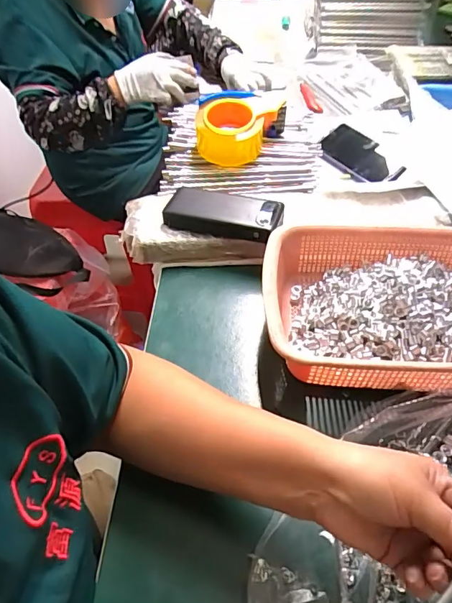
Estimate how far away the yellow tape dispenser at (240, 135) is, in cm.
68.4
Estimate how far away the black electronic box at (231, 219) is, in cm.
59.3
